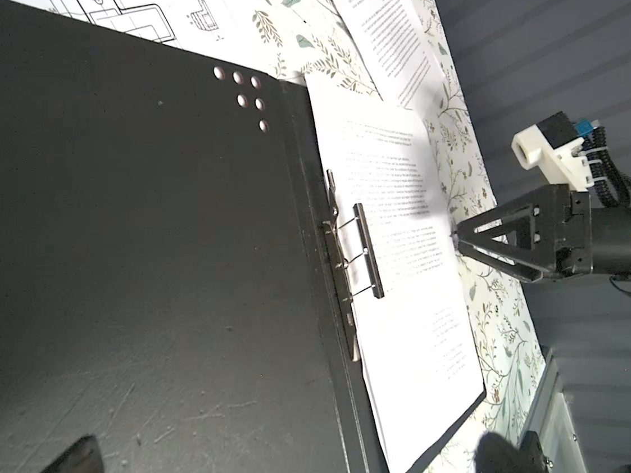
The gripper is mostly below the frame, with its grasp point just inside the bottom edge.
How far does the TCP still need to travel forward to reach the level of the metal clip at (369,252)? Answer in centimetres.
18.6 cm ahead.
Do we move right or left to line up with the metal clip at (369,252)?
Right for the metal clip at (369,252).
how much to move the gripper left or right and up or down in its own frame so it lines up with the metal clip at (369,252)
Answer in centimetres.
Move the gripper 6.3 cm to the right and 4.7 cm down.
